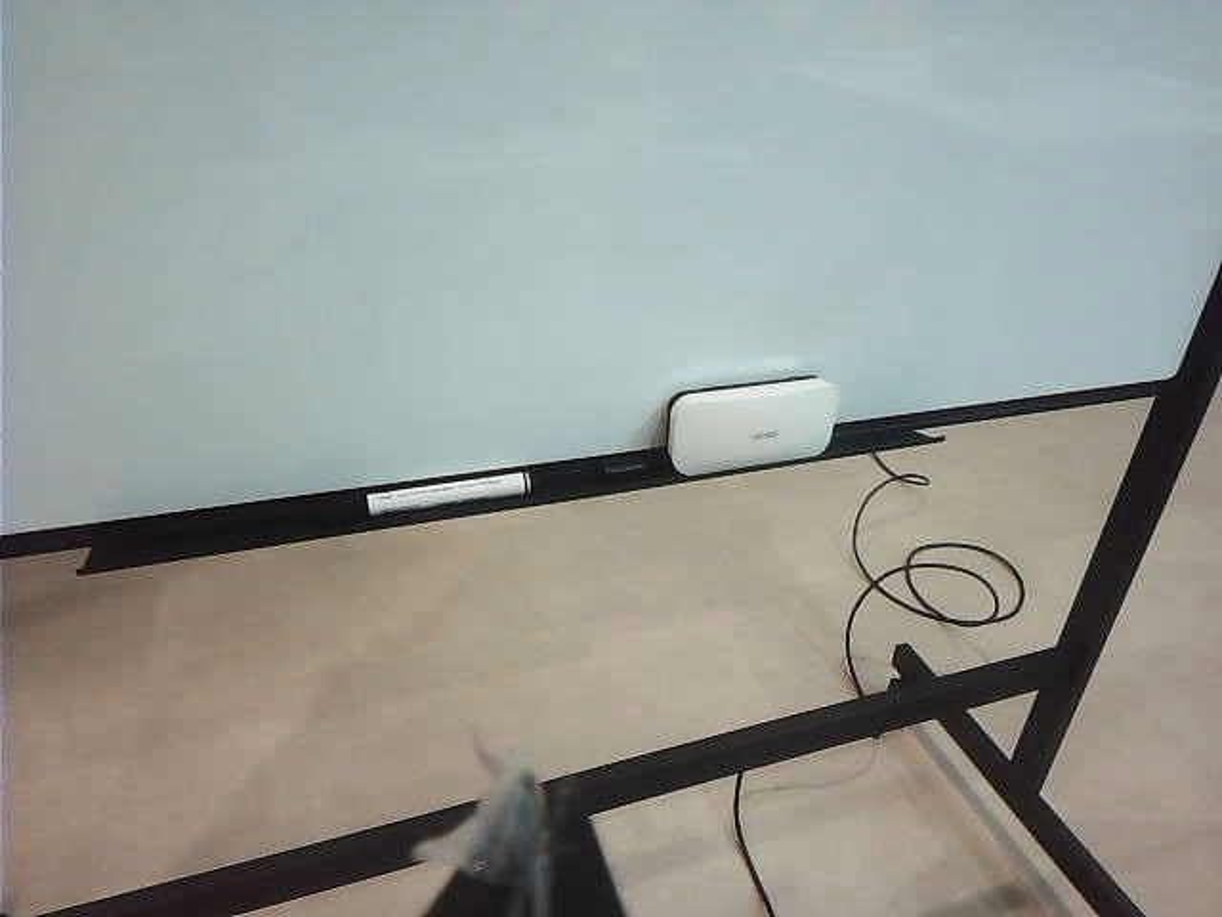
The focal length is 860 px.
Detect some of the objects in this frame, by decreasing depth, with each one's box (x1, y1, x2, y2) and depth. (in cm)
- white marker: [367, 472, 531, 516], 59.3 cm
- whiteboard: [2, 0, 1222, 533], 47.7 cm

